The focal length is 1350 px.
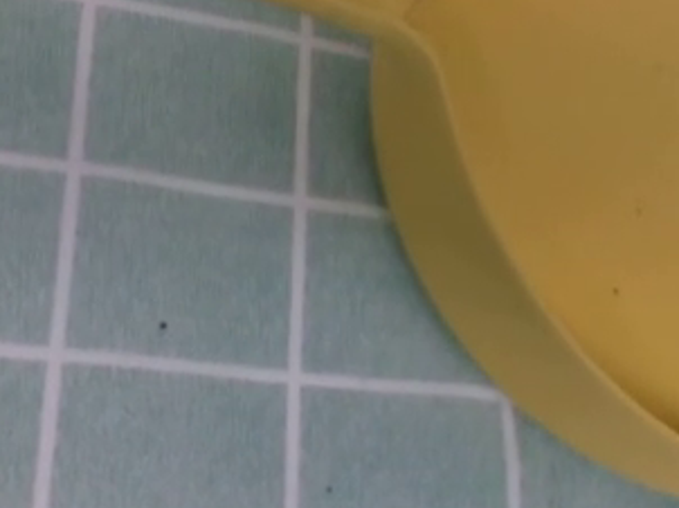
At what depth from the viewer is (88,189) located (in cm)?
30.9

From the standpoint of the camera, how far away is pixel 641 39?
1.193ft

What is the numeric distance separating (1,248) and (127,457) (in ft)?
0.173

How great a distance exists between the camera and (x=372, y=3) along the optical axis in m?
0.287

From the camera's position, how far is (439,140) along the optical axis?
0.946 feet

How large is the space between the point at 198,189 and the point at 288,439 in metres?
0.062

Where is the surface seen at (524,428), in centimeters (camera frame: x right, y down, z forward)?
(4.4, 4.1, 31.9)

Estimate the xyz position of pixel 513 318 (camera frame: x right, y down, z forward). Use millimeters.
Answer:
(37, 14, 290)

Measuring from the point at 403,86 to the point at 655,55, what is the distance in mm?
97

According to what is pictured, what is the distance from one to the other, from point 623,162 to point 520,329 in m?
0.076

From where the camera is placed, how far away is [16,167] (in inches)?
12.05

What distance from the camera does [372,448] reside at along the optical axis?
1.003 feet

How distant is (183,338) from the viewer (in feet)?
0.993

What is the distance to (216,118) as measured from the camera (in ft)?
1.067

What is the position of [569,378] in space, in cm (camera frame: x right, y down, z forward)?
(5.0, 2.7, 29.1)

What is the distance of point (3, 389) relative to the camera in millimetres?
287
